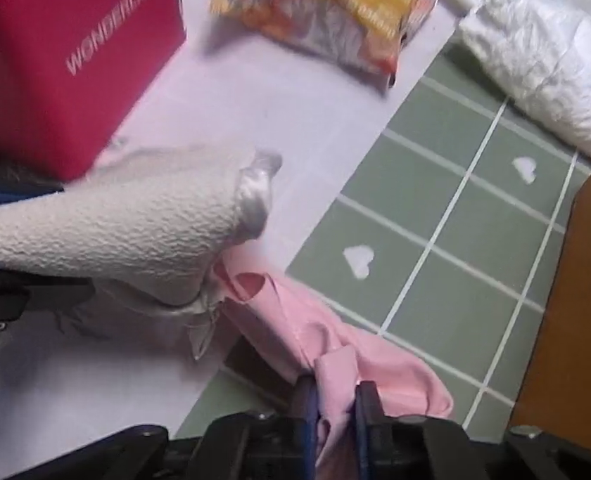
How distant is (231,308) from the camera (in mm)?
161

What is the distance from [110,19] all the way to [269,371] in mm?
168

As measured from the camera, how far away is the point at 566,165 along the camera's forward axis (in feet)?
0.85

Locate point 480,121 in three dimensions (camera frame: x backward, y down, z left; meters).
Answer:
(-0.271, -0.066, -0.100)

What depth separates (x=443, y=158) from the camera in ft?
0.85

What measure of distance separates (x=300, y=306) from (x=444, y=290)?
98mm

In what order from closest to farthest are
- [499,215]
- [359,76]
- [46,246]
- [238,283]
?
1. [46,246]
2. [238,283]
3. [499,215]
4. [359,76]

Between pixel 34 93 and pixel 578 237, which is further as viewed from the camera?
pixel 578 237

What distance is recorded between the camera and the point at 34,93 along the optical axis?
188mm

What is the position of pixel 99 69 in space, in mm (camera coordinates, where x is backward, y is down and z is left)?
(-220, -78, 89)

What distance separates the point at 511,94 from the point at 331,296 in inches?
6.19

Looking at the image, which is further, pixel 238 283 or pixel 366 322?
pixel 366 322

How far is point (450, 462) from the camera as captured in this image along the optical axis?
7.7 cm

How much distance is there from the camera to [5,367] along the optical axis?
20.2 cm

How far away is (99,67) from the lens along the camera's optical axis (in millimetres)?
219

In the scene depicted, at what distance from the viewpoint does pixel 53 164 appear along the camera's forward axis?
0.757ft

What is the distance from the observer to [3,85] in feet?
0.60

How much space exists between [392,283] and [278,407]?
7.3cm

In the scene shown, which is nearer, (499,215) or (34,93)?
(34,93)

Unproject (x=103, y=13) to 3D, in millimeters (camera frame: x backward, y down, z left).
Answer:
(-204, -99, 84)

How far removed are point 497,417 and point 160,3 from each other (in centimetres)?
25.1

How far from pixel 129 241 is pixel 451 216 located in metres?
0.16

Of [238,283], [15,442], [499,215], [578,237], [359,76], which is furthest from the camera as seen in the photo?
[359,76]
